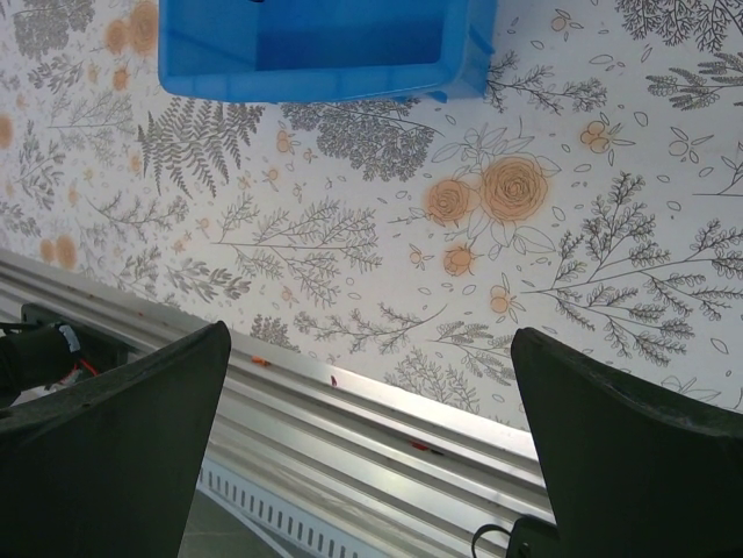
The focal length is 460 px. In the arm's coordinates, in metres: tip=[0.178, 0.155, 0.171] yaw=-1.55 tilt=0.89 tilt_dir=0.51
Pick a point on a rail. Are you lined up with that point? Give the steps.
Rail: pixel (348, 430)
Going straight down, the gripper lands at: (497, 283)
Error right in the picture ≈ -0.112 m
Error up in the picture ≈ -0.125 m
Picture right, in the arm's axes = (cos(yaw), sin(yaw)) = (cos(-1.55), sin(-1.55)) = (0.021, -1.000)
Picture up, in the arm's axes = (-sin(yaw), cos(yaw)) = (1.000, 0.021)
Move = error right × picture right + error up × picture up = -0.112 × (0.021, -1.000) + (-0.125) × (1.000, 0.021) = (-0.127, 0.109) m
New position = tip + move = (0.178, 0.155) + (-0.127, 0.109) = (0.051, 0.264) m
Length of the move = √((-0.127)² + 0.109²) = 0.167 m
Lined up (within 0.02 m)? 0.167 ≥ 0.02, so no
